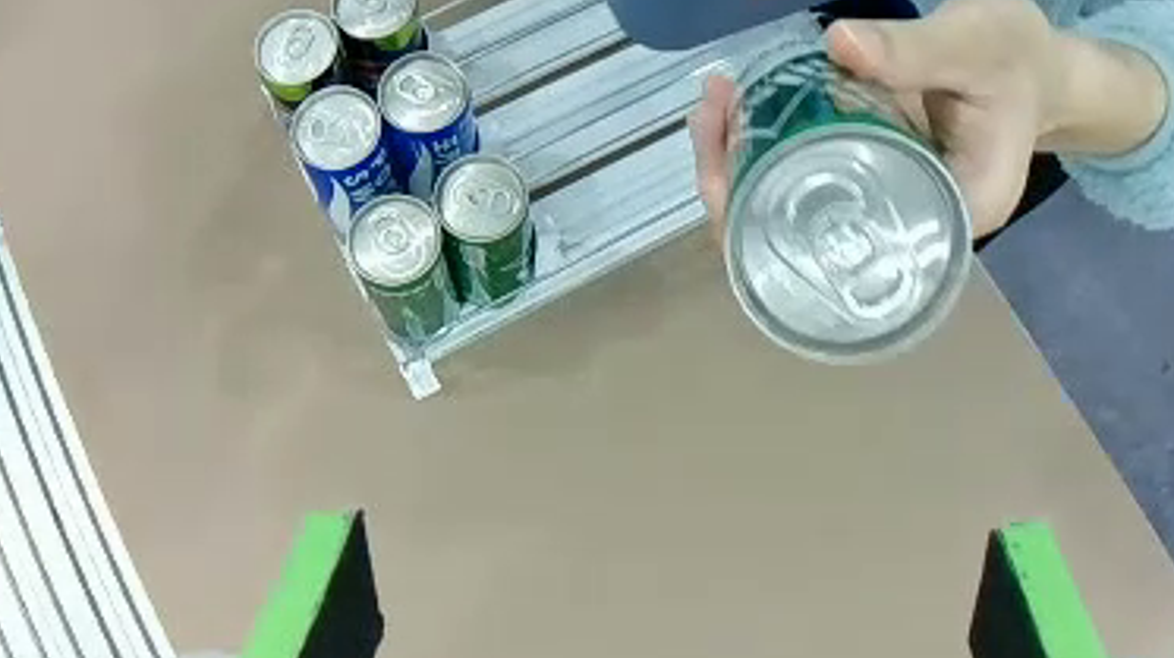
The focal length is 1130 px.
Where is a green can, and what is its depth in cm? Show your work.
Position in the image: (479, 199)
Opposite edges: (446, 238), (529, 220)
Size in the image = √((529 - 446)² + (238 - 220)²) = 85 px
True size ≈ 4.6 cm
Distance from the camera = focal length × true size / size in the image = 1130 × 4.6 / 85 = 61.2 cm
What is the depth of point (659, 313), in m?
0.738
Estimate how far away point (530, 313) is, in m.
0.732
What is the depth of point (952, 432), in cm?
72.3
